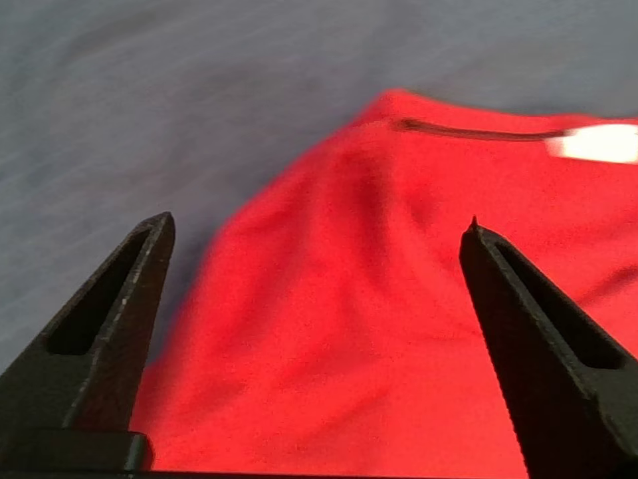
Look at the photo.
The point at 407,302 is at a depth of 15.8cm.
Given the point at 391,366 and the point at 207,319, the farther one from the lens is the point at 391,366.
The depth of the point at 254,183 is 15.3cm.
